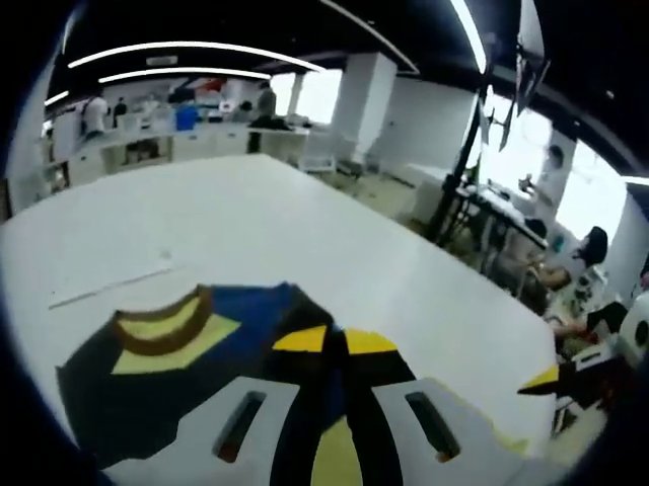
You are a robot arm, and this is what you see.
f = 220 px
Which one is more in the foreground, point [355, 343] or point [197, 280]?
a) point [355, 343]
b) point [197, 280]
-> a
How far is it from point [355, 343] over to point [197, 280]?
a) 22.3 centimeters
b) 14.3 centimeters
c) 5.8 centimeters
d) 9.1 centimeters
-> a
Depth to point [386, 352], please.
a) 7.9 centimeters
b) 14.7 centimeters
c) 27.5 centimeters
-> a
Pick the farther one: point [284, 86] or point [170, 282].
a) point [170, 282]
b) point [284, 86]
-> b
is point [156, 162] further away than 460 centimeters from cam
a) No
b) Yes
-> a
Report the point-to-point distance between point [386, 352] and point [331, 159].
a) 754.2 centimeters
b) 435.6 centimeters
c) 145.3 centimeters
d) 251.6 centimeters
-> d
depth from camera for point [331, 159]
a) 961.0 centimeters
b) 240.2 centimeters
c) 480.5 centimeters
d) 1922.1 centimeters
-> b
